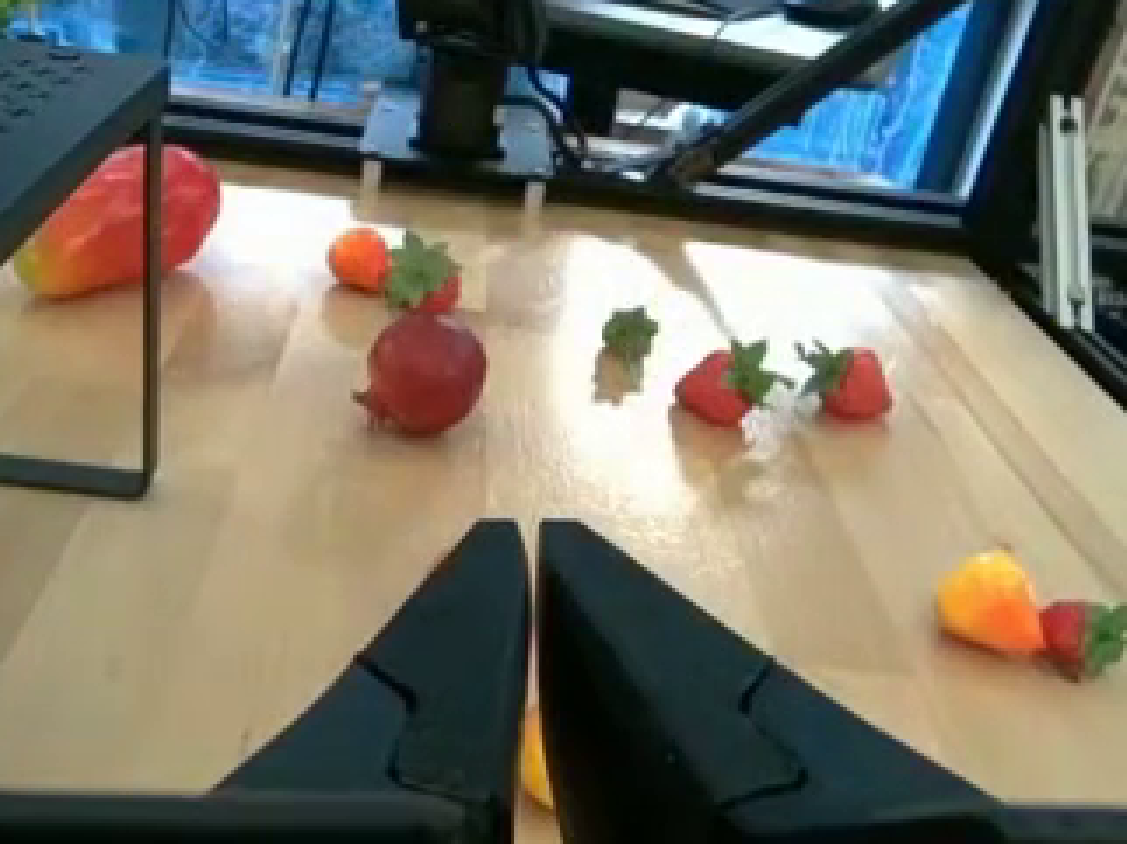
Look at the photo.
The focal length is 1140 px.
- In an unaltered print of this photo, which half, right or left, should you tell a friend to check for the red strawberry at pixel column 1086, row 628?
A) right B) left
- A)
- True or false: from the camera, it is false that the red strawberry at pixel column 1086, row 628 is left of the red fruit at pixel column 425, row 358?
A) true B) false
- A)
